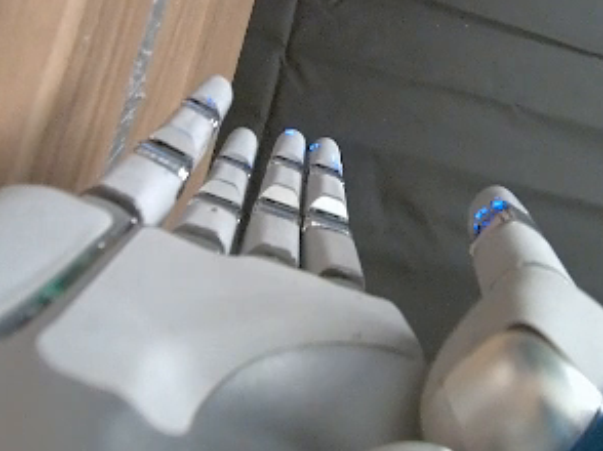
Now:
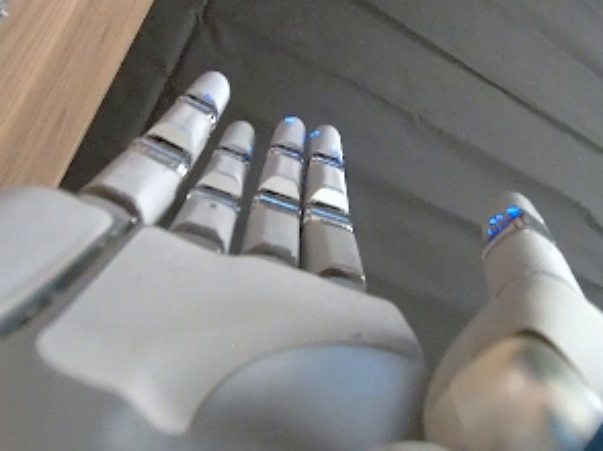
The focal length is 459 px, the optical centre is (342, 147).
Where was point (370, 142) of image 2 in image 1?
[469, 140]
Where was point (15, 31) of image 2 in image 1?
[149, 109]
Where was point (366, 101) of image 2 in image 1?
[458, 101]
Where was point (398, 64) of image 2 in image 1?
[484, 57]
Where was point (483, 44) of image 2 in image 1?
[569, 14]
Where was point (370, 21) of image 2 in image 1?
[447, 21]
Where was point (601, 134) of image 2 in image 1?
out of view
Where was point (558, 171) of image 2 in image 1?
out of view
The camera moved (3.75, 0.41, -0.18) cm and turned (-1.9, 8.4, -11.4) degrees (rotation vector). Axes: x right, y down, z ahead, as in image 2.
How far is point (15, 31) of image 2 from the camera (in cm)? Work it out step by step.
In image 1: (149, 109)
Lens distortion: small, but non-square pixels can throw off triangulation
Depth by eye ≈ 27.1 cm
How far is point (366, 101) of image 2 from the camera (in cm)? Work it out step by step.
In image 1: (458, 101)
Lens distortion: small
With the camera's turn undone = (458, 101) rotated by (1.9, -8.4, 11.4) degrees = (397, 104)
Disparity in x = 397 - 366 = 31 px
Pixels from centre = 397 - 342 = 55 px
Depth = (focal length · move right - pixels from centre · move ahead) / disparity = (459 · 3.75 - 55 · (-0.18)) / 31 = (1721.25 - (-9.9)) / 31 = 1731.15 / 31 = 55.8 cm
